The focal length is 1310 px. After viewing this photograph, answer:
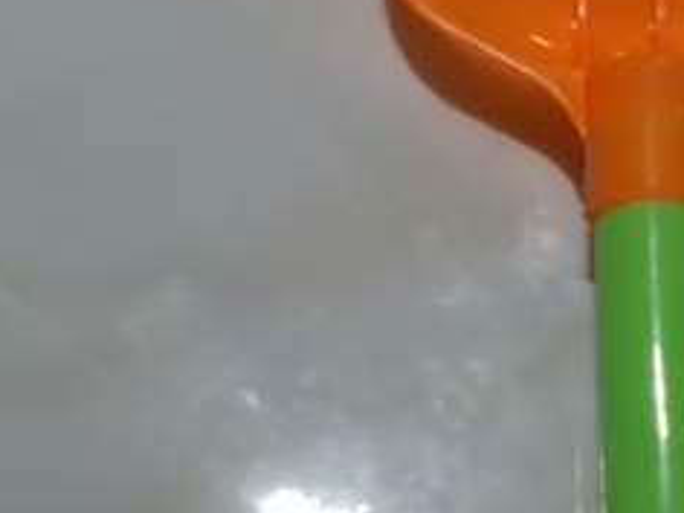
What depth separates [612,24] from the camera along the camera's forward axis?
0.830ft

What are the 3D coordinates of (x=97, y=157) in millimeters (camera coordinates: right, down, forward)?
(-48, -19, 260)

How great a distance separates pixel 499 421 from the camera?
0.24 m

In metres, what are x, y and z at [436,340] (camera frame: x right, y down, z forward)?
(0.017, 0.016, 0.242)

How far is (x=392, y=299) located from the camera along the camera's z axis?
24.6 cm

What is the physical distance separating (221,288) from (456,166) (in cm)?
5.1

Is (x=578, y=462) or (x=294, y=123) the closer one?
(x=578, y=462)

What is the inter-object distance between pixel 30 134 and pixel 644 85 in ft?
0.39

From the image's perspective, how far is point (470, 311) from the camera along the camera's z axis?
243mm

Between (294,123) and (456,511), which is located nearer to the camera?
(456,511)

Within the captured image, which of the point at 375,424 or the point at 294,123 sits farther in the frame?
the point at 294,123

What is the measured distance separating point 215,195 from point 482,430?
0.07 meters

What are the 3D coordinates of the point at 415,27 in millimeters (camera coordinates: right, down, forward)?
(15, -46, 264)

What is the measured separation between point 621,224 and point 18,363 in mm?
114

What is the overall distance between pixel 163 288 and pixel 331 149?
42 millimetres

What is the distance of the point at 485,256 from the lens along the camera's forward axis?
0.810ft

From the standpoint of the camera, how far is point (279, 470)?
9.33 inches

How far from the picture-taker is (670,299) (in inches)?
8.27

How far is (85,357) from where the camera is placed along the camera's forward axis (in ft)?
0.81

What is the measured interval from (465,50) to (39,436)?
0.343 feet

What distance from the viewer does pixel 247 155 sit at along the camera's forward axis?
0.846 ft
